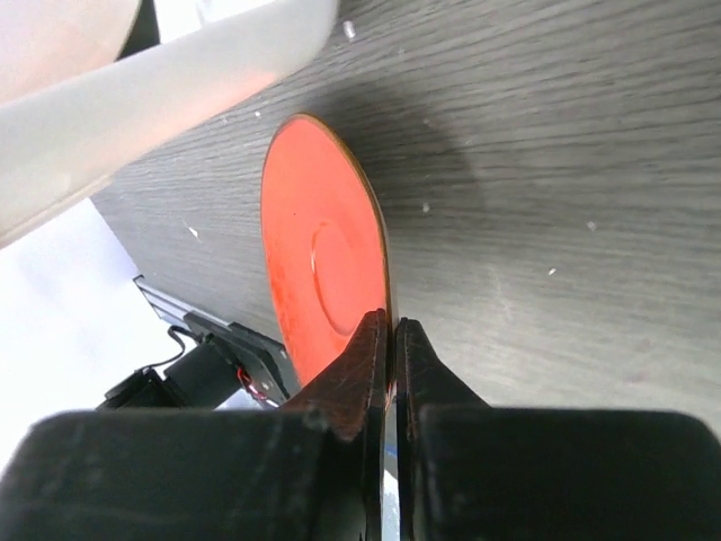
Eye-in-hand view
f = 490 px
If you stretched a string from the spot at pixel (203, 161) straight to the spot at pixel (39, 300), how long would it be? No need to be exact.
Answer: 52 cm
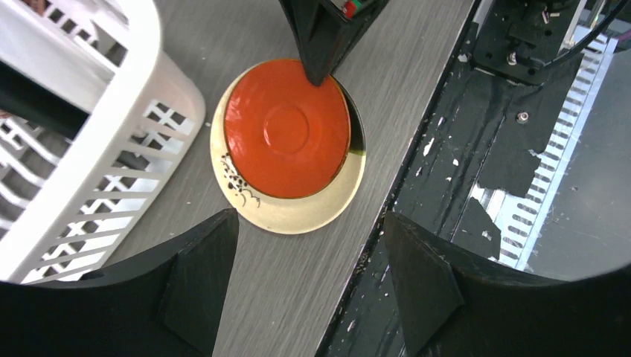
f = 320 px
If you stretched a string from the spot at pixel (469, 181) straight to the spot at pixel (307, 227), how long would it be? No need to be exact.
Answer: 15 cm
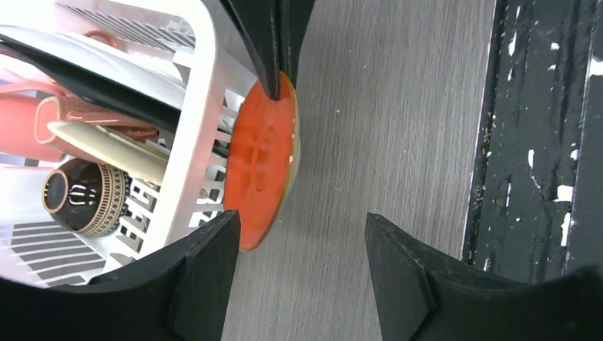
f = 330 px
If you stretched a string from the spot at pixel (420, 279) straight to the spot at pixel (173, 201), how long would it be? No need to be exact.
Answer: 18 cm
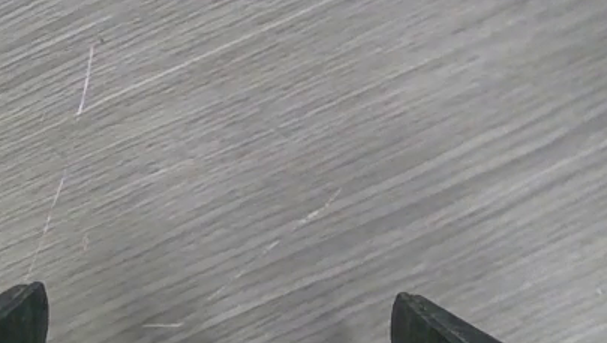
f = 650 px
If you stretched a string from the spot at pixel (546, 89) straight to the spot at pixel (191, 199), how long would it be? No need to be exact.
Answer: 13 cm
